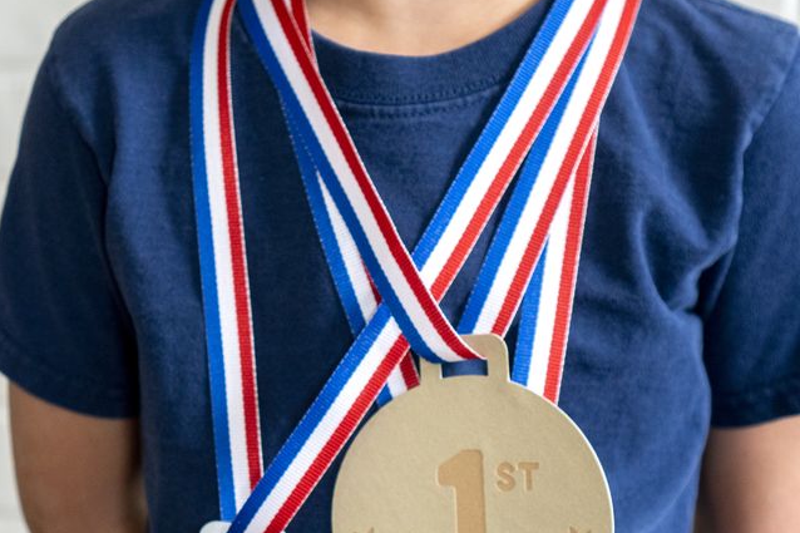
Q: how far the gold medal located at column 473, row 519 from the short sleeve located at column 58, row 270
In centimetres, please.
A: 18.1 centimetres
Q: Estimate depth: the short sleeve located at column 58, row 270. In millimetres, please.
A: 684 millimetres
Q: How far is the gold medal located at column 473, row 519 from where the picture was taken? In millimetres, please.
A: 594 millimetres
